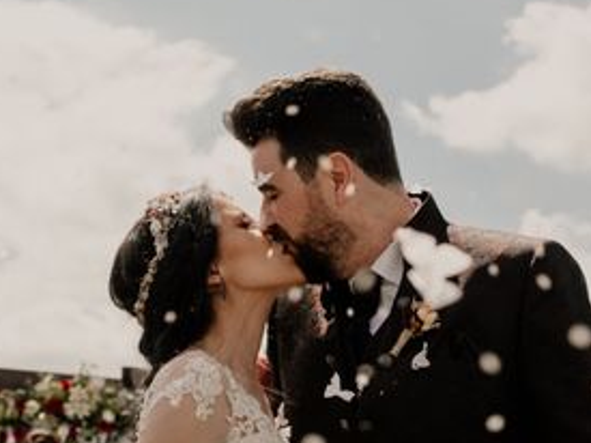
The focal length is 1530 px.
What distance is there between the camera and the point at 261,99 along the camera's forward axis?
121 inches

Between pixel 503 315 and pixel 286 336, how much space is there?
575 millimetres

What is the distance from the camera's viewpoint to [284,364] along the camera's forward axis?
315cm

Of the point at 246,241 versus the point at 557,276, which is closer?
the point at 557,276

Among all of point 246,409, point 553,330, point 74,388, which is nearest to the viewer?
point 553,330

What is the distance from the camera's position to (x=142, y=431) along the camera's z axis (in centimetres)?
313

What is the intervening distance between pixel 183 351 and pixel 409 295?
2.23 feet

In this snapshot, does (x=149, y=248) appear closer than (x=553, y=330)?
No

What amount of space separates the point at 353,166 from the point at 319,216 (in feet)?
0.39

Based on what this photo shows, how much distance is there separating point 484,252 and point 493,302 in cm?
12

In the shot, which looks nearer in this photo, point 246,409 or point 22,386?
point 246,409

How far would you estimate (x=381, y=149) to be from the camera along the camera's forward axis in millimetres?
3069

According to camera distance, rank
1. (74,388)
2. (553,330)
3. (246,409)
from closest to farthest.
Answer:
(553,330)
(246,409)
(74,388)

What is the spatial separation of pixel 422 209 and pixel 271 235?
31cm

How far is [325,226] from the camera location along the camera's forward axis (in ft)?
9.80

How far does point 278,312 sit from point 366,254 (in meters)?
0.38

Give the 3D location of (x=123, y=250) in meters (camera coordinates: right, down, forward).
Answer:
(-0.39, 0.07, 3.47)

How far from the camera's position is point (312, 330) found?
307cm

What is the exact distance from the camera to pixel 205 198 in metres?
3.45

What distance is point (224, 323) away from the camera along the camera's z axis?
3438 mm

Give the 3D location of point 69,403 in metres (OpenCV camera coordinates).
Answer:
(-1.53, 1.23, 10.39)

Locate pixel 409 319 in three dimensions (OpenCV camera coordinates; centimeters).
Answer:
(21, 18, 286)

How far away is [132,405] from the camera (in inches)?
405
